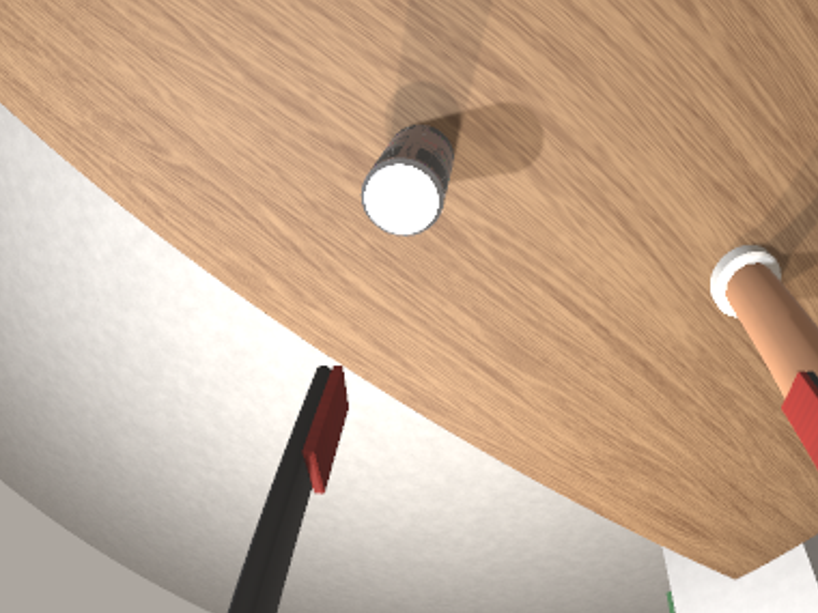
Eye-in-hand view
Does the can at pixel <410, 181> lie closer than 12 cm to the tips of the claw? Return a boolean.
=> false
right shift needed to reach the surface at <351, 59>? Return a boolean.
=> false
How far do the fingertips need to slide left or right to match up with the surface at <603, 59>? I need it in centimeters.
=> right by 9.4 cm
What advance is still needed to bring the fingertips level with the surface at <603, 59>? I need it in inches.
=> 15.6 in
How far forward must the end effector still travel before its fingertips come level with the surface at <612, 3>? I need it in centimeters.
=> 39.4 cm
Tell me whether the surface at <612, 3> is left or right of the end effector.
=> right
